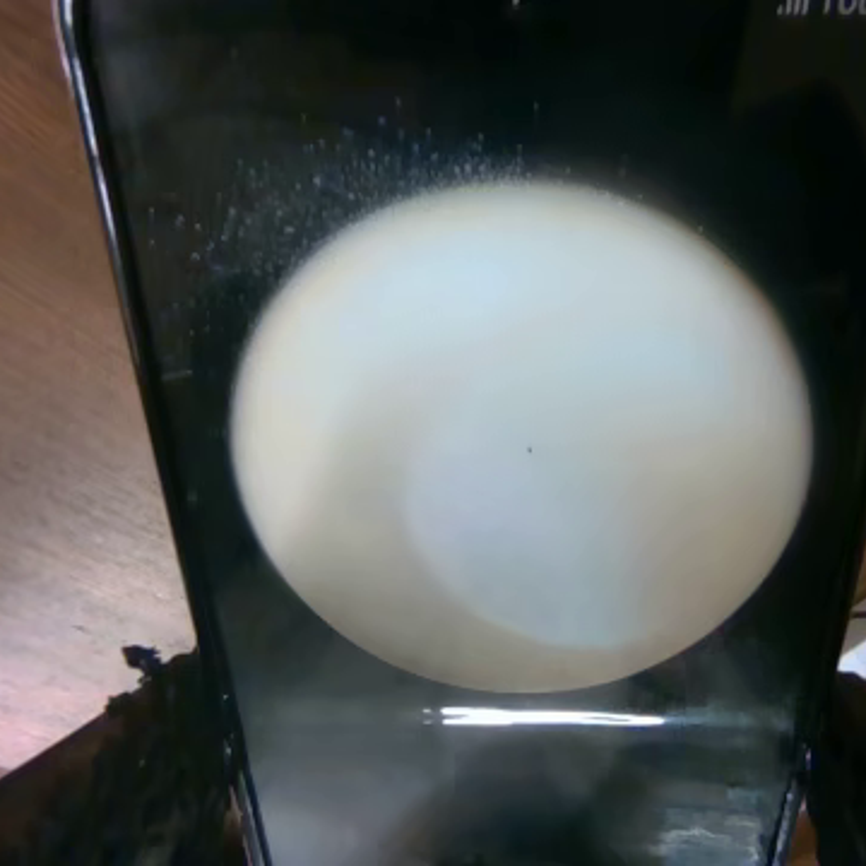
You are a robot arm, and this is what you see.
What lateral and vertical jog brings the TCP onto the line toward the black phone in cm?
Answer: 2.0 cm right; 6.8 cm up
